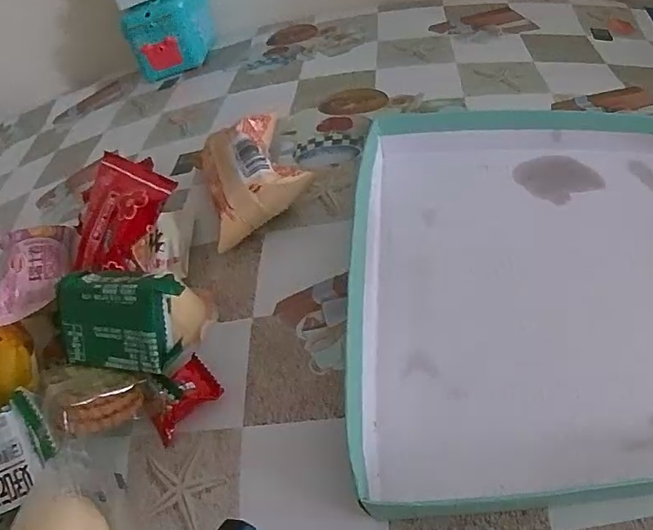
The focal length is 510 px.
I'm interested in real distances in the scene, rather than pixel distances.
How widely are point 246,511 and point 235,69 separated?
0.41 meters

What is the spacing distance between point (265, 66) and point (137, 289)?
314mm

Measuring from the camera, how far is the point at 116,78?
0.55 metres

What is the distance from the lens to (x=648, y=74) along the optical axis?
357mm

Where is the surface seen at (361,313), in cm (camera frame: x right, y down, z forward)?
(1.5, 2.1, 22.2)

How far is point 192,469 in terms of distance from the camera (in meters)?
0.22

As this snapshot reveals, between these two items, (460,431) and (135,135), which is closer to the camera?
(460,431)

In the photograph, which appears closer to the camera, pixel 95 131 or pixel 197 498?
pixel 197 498

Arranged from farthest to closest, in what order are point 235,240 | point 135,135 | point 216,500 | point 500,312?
1. point 135,135
2. point 235,240
3. point 500,312
4. point 216,500

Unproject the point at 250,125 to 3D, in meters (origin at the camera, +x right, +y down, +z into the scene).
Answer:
(-0.053, -0.092, 0.327)

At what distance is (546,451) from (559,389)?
3.0 cm

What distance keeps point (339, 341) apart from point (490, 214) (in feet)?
0.36

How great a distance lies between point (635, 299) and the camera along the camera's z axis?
221 millimetres

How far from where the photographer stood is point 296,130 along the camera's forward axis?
37.3cm

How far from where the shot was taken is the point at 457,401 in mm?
210

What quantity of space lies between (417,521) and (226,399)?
0.11 metres

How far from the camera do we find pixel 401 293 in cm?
25.4

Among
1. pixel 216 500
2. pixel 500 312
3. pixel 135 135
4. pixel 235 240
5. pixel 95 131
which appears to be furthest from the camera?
pixel 95 131

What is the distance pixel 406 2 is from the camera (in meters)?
0.49

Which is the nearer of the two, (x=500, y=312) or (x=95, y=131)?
(x=500, y=312)

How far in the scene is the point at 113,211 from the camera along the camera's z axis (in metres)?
0.26

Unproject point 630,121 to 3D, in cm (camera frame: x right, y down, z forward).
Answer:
(18.5, -10.2, 27.8)

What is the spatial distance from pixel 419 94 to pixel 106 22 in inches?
15.97
